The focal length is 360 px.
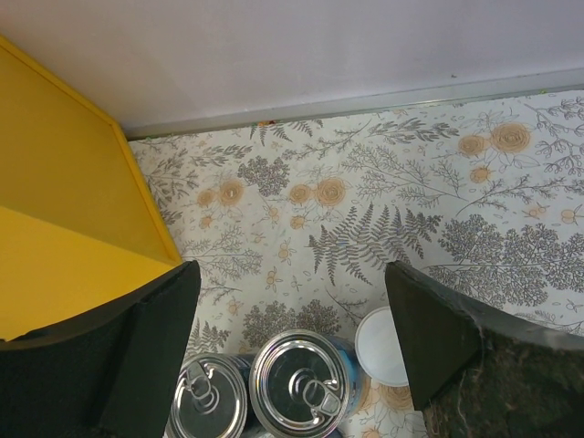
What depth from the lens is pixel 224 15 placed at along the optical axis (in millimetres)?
394

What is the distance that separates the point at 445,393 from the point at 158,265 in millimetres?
408

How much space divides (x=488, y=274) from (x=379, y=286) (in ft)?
0.37

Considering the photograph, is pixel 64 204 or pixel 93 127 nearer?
pixel 64 204

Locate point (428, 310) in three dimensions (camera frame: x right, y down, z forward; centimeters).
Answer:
(3.9, 2.5, 10.3)

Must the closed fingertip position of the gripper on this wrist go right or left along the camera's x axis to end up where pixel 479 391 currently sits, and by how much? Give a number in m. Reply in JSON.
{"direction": "right", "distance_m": 0.040}

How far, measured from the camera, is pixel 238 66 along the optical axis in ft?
1.54

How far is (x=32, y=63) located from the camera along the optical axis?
1.581ft

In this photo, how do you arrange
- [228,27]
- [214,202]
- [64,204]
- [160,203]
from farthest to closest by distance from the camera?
[160,203] → [214,202] → [228,27] → [64,204]

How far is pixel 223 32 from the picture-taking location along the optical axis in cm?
41.7

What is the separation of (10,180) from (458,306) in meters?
0.37

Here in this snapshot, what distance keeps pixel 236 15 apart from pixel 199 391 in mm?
388

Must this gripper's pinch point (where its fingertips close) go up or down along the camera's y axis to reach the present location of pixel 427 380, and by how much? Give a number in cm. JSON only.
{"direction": "down", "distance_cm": 2.8}

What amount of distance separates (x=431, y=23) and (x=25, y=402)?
17.51 inches

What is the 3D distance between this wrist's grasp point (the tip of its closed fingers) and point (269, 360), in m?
0.18

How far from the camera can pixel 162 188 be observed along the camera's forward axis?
0.56m

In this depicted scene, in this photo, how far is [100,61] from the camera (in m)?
0.48

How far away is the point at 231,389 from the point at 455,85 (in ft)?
1.43

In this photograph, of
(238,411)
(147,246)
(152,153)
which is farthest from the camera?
(152,153)

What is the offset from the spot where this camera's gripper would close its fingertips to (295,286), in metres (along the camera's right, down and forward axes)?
(0.001, 0.058, 0.284)

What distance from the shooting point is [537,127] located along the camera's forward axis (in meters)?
0.40

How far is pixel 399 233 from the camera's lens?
0.41m

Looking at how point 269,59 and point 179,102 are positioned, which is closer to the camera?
point 269,59

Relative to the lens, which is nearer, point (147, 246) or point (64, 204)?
point (64, 204)

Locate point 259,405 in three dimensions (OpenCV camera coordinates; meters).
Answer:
(-0.029, 0.150, 0.292)

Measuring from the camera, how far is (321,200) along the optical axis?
459 millimetres

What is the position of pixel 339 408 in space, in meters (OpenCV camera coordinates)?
(0.034, 0.142, 0.272)
